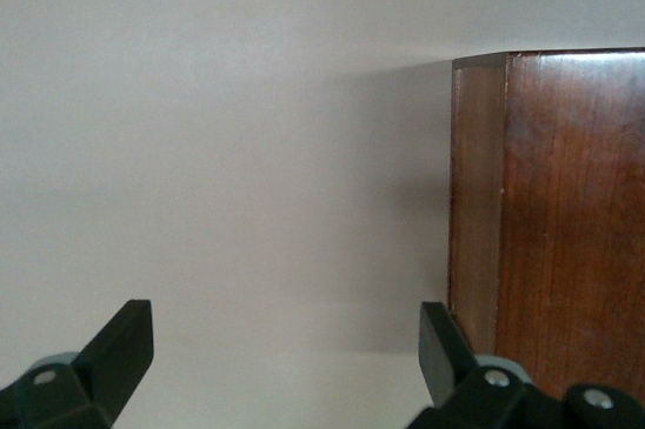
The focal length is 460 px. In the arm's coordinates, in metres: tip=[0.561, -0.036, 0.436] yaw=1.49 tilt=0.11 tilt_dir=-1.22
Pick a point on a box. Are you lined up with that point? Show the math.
Box: at (592, 220)
Spot straight below the gripper: (339, 156)
Offset right in the image ≈ 0.219 m
Offset up in the image ≈ -0.026 m
Image right, in the arm's axes = (cos(yaw), sin(yaw)) = (cos(1.49), sin(1.49)) = (0.081, 0.997)
Image up, in the arm's axes = (-sin(yaw), cos(yaw)) = (-0.997, 0.081)
Move = offset right * image right + offset up * image up = 0.219 * (0.081, 0.997) + (-0.026) * (-0.997, 0.081) = (0.044, 0.216) m
Goal = tip + move = (0.561, -0.036) + (0.044, 0.216) = (0.605, 0.180) m
Length of the move = sqrt(0.044^2 + 0.216^2) = 0.220 m
Lined up (within 0.02 m)? 0.220 >= 0.02, so no
